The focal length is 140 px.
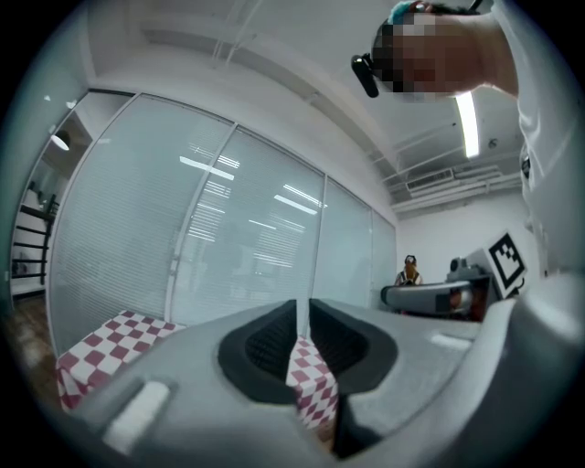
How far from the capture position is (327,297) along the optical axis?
135.5cm

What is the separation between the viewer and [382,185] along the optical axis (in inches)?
102.82

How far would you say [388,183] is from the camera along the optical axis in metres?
2.805

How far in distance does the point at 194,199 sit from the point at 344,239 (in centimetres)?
154.7

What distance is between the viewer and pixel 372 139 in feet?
6.302

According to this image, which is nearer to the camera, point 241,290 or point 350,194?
point 241,290

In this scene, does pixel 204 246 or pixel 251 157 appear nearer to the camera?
pixel 204 246

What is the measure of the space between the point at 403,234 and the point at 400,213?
1.850 feet

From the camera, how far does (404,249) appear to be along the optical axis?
2573mm

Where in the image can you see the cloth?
(100, 344)

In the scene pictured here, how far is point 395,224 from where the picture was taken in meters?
2.707

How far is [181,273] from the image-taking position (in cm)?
71.4

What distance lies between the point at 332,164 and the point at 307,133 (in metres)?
0.516

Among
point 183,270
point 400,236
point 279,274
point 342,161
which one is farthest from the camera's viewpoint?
point 400,236

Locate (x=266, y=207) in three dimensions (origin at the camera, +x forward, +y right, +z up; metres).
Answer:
(1.141, -0.271, 0.218)

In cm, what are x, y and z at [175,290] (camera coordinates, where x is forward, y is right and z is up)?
(67.0, -78.7, -36.8)

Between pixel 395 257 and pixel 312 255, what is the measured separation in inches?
89.10

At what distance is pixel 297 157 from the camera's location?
1.413 m
